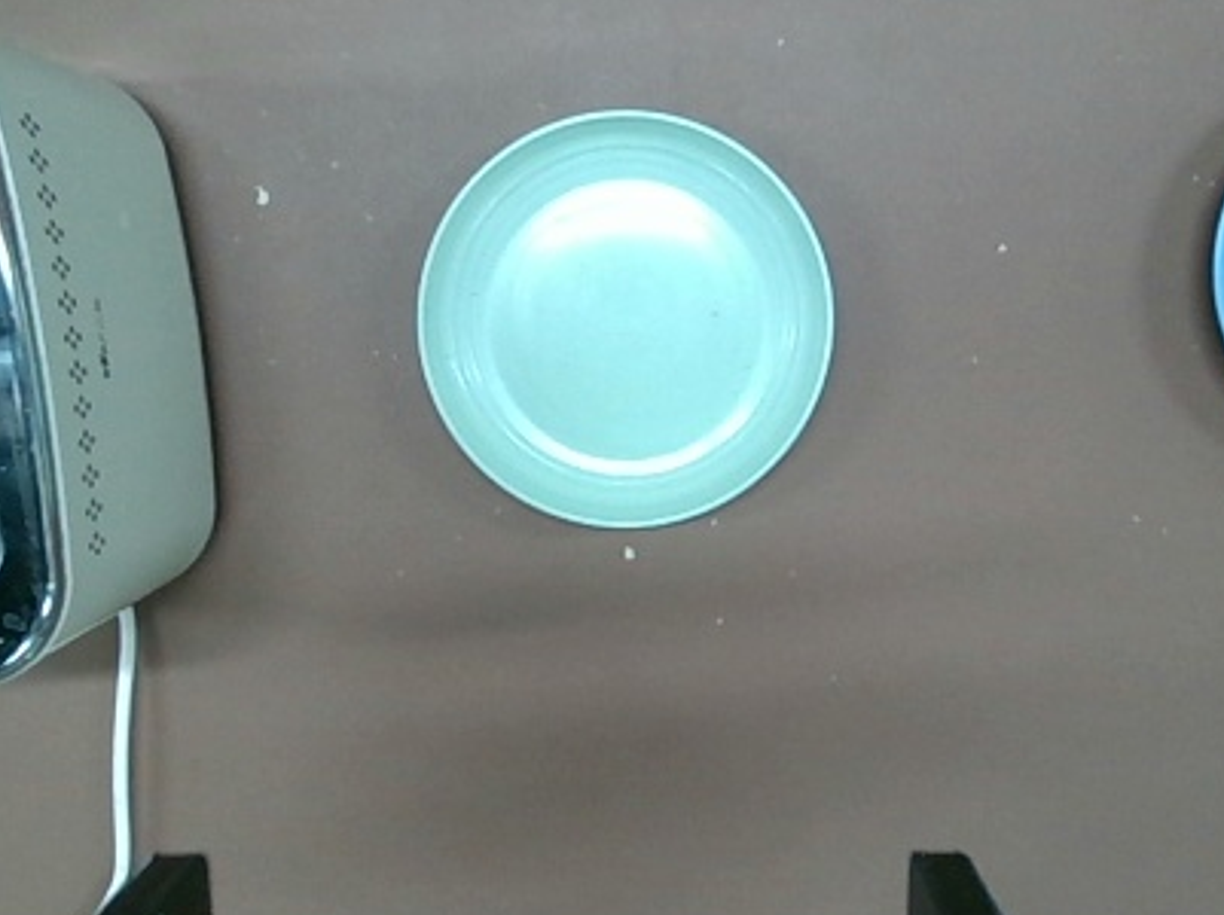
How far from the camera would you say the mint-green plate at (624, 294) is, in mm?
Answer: 581
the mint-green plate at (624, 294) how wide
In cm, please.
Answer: 19.8
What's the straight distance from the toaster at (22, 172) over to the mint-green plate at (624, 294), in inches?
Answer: 10.5
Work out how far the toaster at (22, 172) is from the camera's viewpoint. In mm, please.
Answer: 425
